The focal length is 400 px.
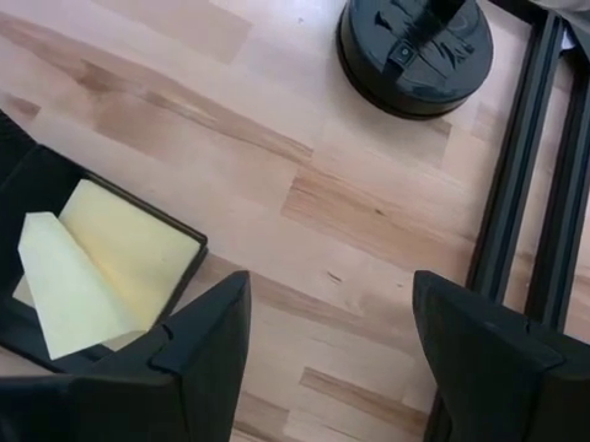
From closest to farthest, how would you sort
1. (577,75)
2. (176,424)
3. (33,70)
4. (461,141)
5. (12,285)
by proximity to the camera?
(176,424)
(12,285)
(33,70)
(461,141)
(577,75)

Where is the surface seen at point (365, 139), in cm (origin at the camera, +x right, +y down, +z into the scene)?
(5.5, -6.4, 31.1)

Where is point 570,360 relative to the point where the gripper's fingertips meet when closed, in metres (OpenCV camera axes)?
(0.029, 0.003, -0.050)

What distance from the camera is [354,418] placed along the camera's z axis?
0.27 m

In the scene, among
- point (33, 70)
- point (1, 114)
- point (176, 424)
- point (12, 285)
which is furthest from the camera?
point (33, 70)

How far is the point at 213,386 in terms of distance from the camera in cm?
7.1

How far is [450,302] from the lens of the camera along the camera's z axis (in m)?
0.09

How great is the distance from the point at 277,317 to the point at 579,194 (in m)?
0.27

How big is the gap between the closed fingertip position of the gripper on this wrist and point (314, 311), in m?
0.17

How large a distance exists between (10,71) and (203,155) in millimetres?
136

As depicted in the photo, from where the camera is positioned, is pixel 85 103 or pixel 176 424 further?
pixel 85 103

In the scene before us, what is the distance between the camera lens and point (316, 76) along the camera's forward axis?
1.028 ft

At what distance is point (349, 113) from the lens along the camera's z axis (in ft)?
1.03

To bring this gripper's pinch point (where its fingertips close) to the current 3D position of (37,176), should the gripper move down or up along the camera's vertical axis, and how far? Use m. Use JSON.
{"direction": "up", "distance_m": 0.042}

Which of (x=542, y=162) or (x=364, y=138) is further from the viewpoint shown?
(x=542, y=162)

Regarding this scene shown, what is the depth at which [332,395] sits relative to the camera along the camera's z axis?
266 mm

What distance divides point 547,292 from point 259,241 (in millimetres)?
221

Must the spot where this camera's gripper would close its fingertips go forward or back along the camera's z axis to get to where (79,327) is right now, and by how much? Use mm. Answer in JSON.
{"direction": "forward", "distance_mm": 91}

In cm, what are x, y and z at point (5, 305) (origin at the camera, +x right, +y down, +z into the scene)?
(-16.6, 4.8, 23.2)

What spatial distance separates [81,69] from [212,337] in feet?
0.90

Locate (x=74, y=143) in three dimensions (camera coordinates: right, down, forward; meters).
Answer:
(-0.145, -0.051, 0.265)

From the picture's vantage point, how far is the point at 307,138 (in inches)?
11.85

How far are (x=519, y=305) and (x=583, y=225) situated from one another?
100 millimetres

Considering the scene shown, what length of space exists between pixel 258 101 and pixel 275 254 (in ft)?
0.38

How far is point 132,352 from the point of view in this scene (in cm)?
6.3

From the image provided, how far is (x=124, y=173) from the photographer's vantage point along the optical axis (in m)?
0.27

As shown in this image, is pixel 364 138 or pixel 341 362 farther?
pixel 364 138
